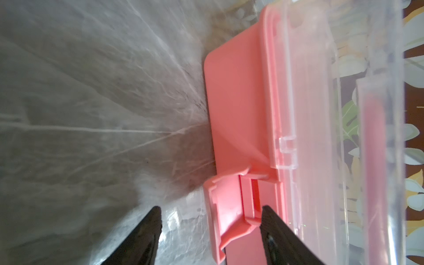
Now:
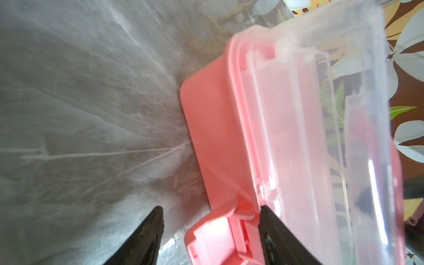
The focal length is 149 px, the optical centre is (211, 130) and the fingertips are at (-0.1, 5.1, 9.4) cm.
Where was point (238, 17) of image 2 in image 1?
[239, 13]
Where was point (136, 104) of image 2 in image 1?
[134, 79]
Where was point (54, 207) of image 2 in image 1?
[35, 186]
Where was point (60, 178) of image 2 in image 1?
[42, 153]
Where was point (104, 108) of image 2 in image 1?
[98, 79]
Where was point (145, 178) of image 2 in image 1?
[141, 162]
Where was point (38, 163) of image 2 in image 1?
[16, 132]
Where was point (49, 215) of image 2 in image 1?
[28, 194]
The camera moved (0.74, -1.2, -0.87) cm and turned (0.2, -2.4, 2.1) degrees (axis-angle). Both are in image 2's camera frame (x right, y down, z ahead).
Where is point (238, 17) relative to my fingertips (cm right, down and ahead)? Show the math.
Same point in image 1: (239, 13)
Lens distortion: small
Without the rotation = (239, 13) rotated by (-0.2, 2.4, -2.1) degrees = (241, 12)
Disparity in y = 12 - 17 = -5 px, too small to triangulate
Estimated depth ≈ 22.2 cm
Right of the camera ≈ 4.1 cm
Down from the camera ≈ -15.8 cm
From the fingertips = (right, down, depth) - fingertips = (4.1, -15.8, 22.2) - (-0.1, 5.1, 9.4) = (4.2, -20.9, 12.8) cm
If I closed now, would that point be between the fingertips? no
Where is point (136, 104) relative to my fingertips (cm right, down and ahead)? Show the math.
Same point in image 1: (134, 79)
Lens distortion: small, but non-square pixels can throw off triangulation
Estimated depth ≈ 11.6 cm
Right of the camera = (x - centre x) × depth / focal length = (136 - 211) × 11.6 / 149 = -5.8 cm
Down from the camera = (y - centre y) × depth / focal length = (104 - 130) × 11.6 / 149 = -2.0 cm
From the fingertips = (right, down, depth) - fingertips = (-5.8, -2.0, 11.6) - (-0.1, 5.1, 9.4) = (-5.7, -7.1, 2.2) cm
If I closed now, would that point be between the fingertips? no
